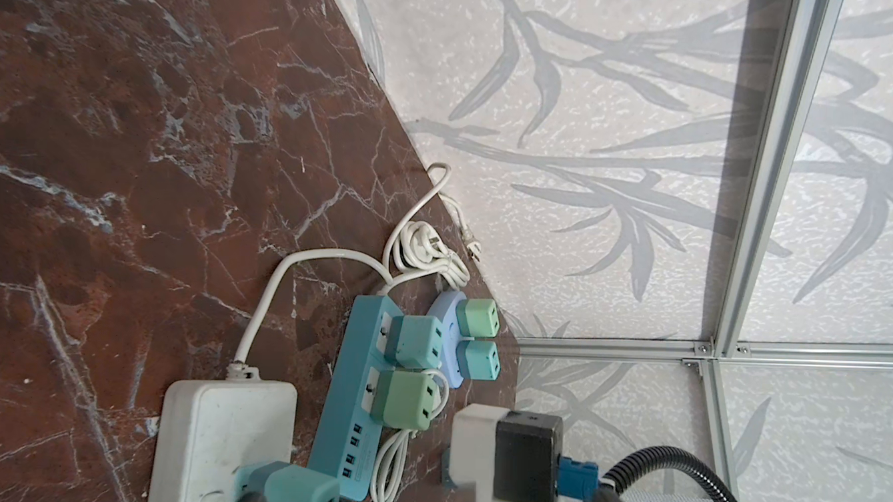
* **the blue power strip at <345, 449> distance from viewpoint (cm):** 34.9
* **depth reading for the plug at <407, 390> (cm):** 38.0
* **the blue power strip at <345, 449>–the plug at <407, 390> distance (cm):** 6.6
* **the plug at <407, 390> width across (cm):** 5.2
